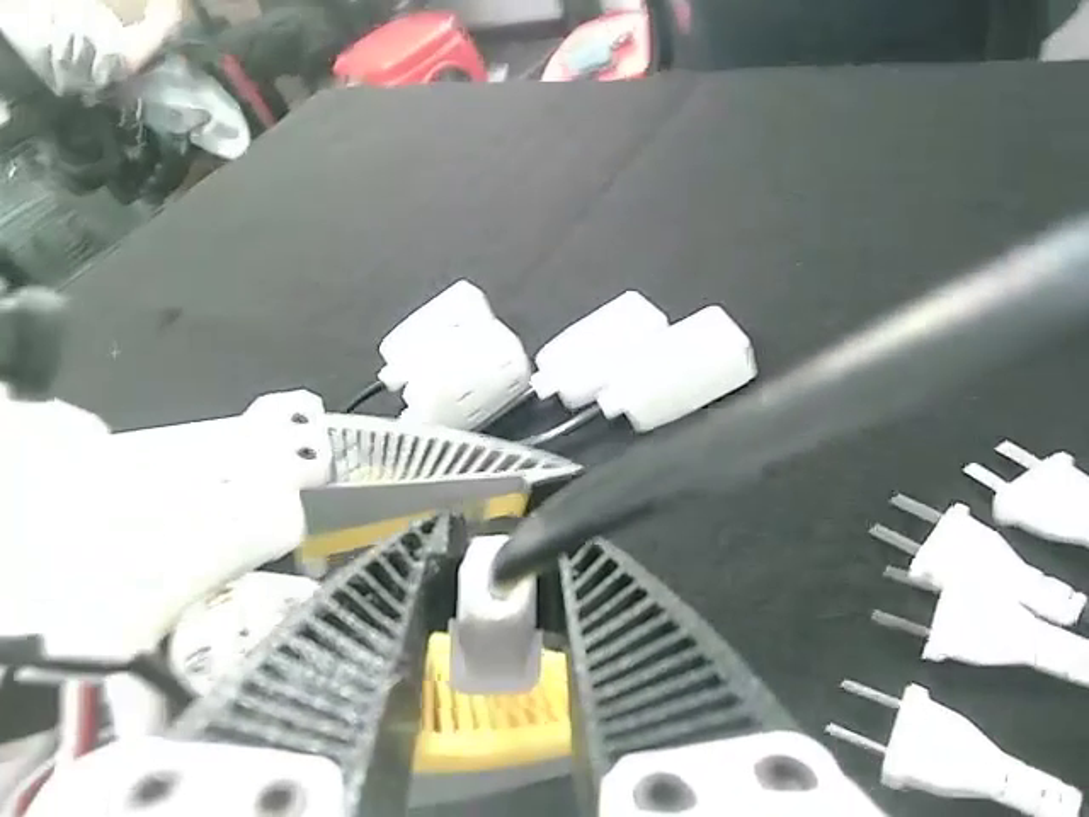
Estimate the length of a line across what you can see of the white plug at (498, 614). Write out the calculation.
Physical size ≈ 1.3 cm
Edge pixels: (454, 616), (536, 613)
Size in the image = √((536 - 454)² + (616 - 613)²) = 82 px
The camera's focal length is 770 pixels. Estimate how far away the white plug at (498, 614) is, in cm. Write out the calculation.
Distance from the camera = focal length · physical size / size in the image = 770 · 1.3 / 82 = 12.2 cm
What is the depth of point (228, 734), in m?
0.080
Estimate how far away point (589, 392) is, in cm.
29.2
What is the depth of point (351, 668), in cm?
9.0
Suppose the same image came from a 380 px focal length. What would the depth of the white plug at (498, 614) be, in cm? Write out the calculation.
Distance from the camera = focal length · physical size / size in the image = 380 · 1.3 / 82 = 6.0 cm
